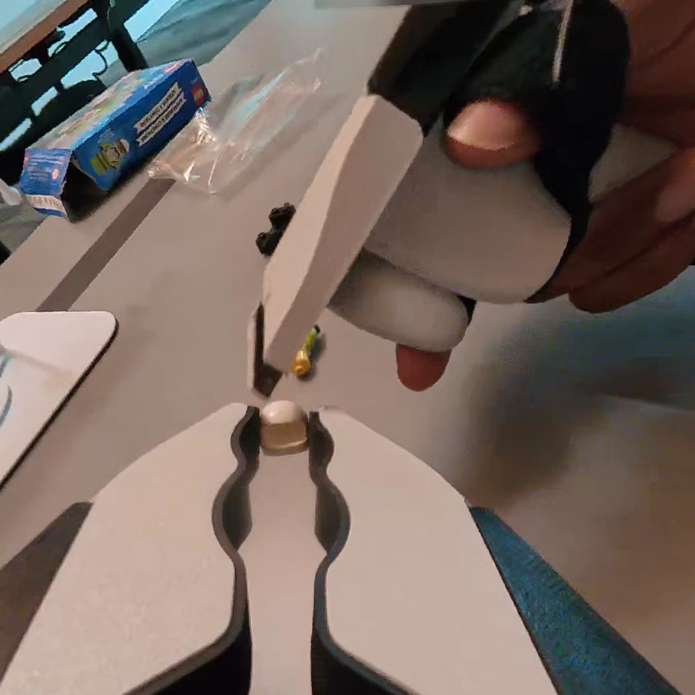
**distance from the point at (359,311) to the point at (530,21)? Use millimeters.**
72 mm

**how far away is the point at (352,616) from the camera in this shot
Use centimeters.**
Maybe 7.0 cm.

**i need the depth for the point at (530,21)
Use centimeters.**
Close to 13.2 cm.

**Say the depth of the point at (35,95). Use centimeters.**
That's 181.3 cm.

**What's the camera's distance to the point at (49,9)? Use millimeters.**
1814 mm or so.

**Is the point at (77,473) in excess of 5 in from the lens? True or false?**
true

